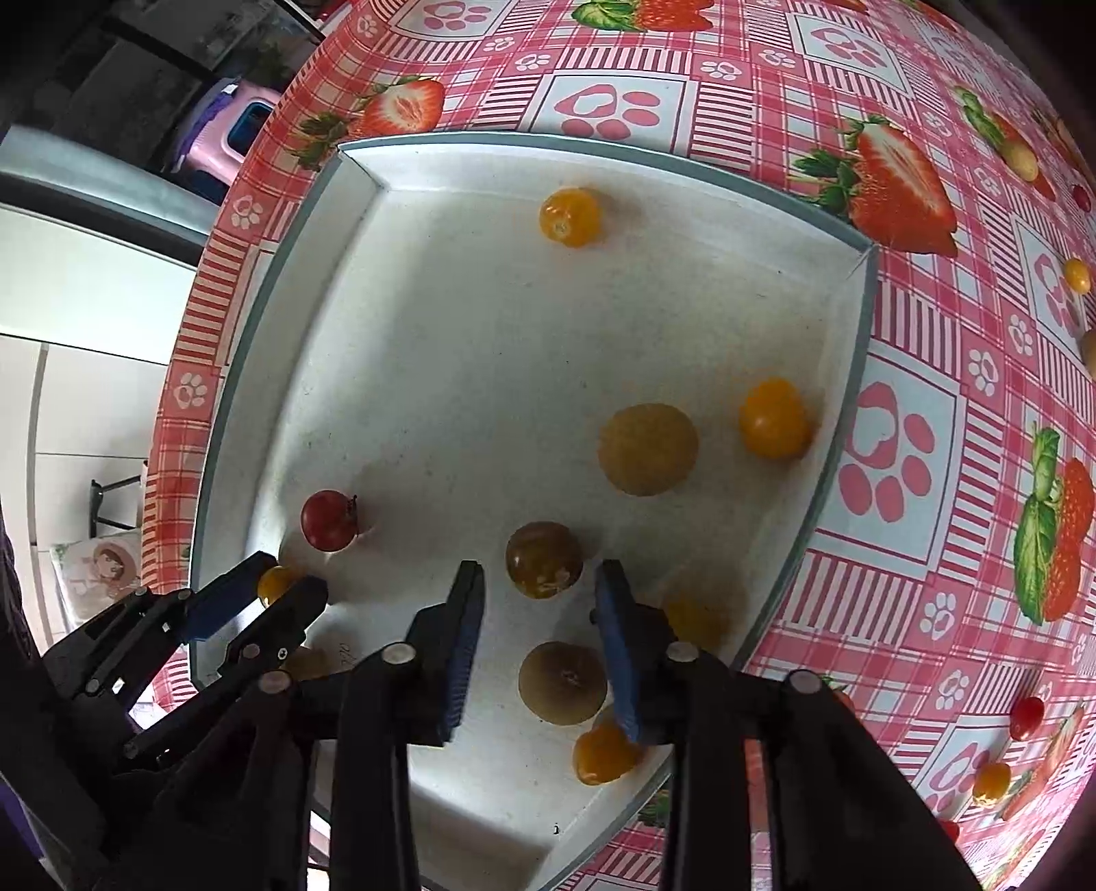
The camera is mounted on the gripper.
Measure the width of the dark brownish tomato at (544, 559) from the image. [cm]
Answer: approximately 2.3 centimeters
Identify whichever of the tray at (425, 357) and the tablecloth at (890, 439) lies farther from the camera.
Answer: the tray
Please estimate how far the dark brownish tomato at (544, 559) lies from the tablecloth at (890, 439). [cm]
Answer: approximately 12.1 centimeters
